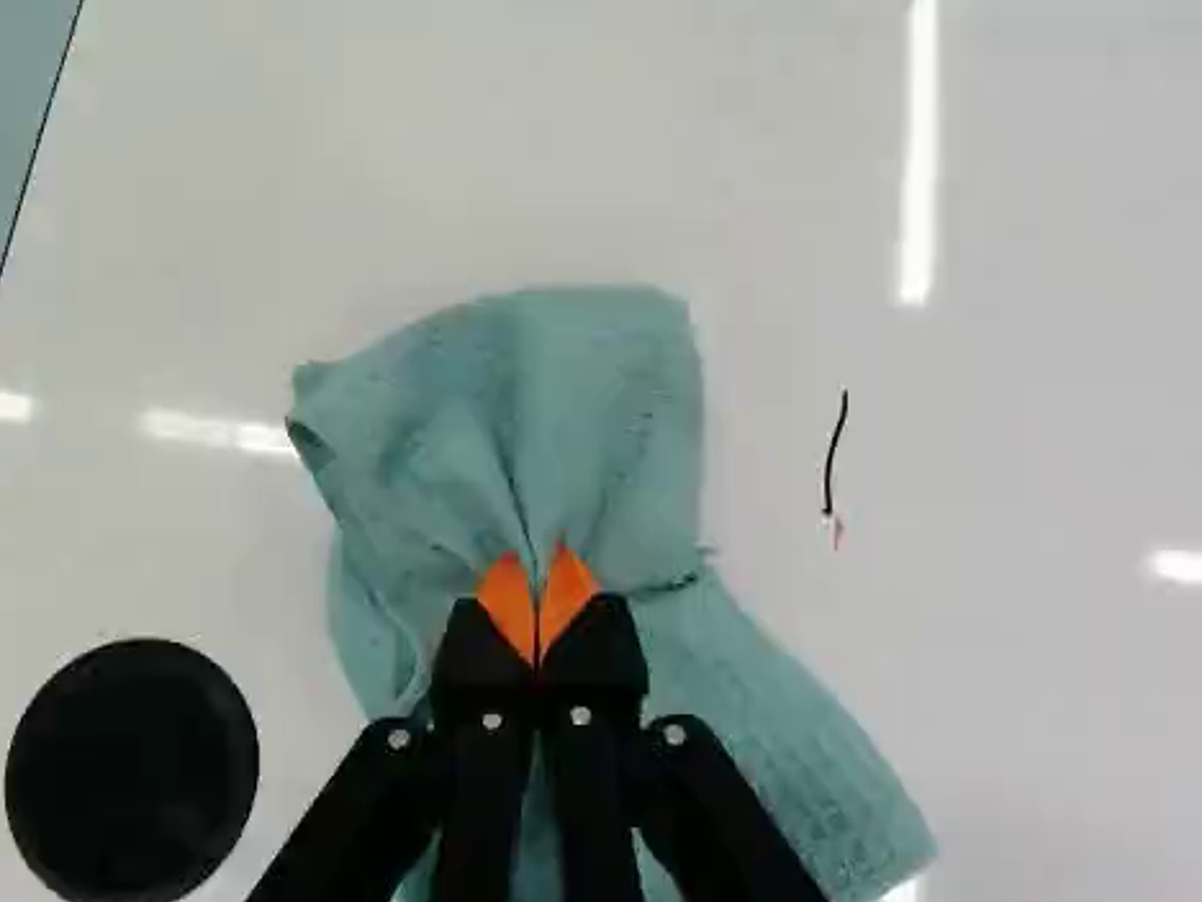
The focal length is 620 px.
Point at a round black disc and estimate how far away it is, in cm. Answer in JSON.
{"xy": [134, 743], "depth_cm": 21.1}
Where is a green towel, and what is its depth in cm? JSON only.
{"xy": [522, 422], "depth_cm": 19.9}
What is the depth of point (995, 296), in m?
0.24
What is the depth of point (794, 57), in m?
0.26
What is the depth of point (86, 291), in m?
0.25
